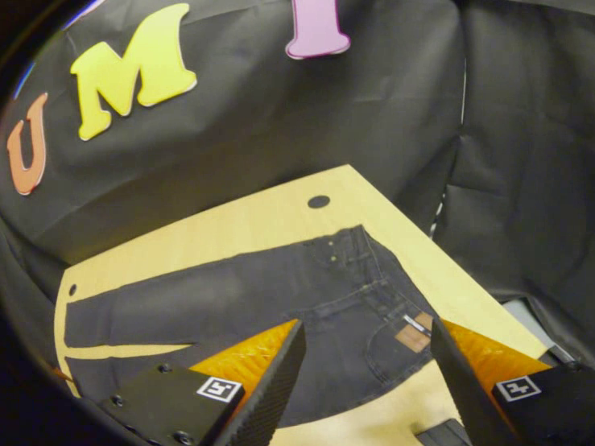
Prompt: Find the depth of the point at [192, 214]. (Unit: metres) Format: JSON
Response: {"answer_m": 0.664}

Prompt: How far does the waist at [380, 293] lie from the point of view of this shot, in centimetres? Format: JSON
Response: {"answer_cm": 33.8}

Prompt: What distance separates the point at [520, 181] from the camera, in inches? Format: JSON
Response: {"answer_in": 23.6}

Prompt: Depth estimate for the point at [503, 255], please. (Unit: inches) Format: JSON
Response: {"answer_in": 31.4}

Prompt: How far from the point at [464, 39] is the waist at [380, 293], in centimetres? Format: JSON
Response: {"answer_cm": 87.8}

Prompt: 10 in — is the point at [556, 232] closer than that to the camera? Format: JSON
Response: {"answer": false}

